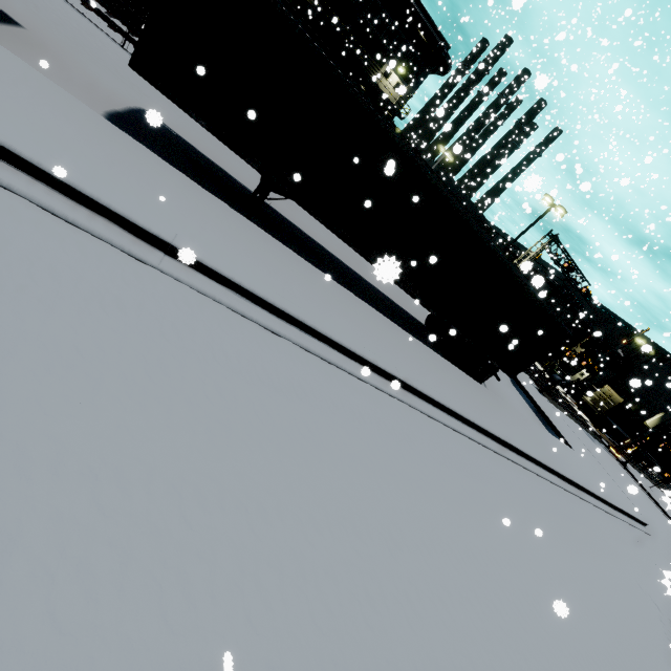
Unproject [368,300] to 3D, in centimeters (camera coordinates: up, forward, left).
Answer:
(121, 1159, -114)

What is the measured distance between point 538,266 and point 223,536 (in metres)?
61.6

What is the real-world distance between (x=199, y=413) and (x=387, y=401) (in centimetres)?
410

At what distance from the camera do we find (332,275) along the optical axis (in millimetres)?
10742

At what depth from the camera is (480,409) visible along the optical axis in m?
10.1

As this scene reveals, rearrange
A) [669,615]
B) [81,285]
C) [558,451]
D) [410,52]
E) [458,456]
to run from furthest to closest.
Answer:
[410,52]
[558,451]
[669,615]
[458,456]
[81,285]

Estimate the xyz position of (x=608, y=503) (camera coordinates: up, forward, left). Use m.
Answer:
(-7.07, 14.09, -11.47)

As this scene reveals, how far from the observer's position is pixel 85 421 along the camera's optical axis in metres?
2.69

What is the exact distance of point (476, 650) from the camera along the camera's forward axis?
12.7ft

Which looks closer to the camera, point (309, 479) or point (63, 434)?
point (63, 434)

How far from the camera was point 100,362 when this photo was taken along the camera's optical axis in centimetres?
312

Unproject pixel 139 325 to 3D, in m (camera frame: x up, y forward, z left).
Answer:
(0.11, 3.74, 2.18)

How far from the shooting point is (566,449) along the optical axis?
1564 centimetres

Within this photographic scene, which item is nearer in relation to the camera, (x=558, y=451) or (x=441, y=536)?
(x=441, y=536)

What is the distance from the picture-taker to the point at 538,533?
634 centimetres

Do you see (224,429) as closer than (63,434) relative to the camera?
No

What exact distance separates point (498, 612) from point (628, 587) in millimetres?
7887

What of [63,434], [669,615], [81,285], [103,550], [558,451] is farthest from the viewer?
[558,451]

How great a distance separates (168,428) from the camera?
124 inches

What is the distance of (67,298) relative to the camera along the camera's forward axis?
3346 mm

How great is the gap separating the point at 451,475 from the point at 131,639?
5.66 metres

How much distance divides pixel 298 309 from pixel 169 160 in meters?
5.31

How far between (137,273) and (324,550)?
3926 millimetres
